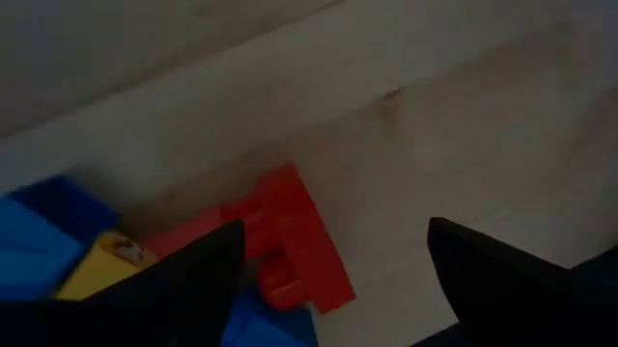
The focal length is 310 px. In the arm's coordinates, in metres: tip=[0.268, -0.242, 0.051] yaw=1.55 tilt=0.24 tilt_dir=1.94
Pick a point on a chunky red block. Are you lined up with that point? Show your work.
Chunky red block: at (301, 274)
Spot straight below the gripper: (320, 204)
Offset right in the picture ≈ -0.009 m
Offset up in the picture ≈ -0.030 m
Picture right, in the arm's axes = (cos(yaw), sin(yaw)) = (cos(1.55), sin(1.55)) = (0.021, 1.000)
Picture up, in the arm's axes = (-sin(yaw), cos(yaw)) = (-1.000, 0.021)
Move = offset right × picture right + offset up × picture up = -0.009 × (0.021, 1.000) + (-0.030) × (-1.000, 0.021) = (0.030, -0.010) m
Goal = tip + move = (0.268, -0.242) + (0.030, -0.010) = (0.298, -0.252) m
Distance to move = √(0.030² + (-0.010)²) = 0.032 m
Lined up (within 0.02 m)? 0.032 ≥ 0.02, so no
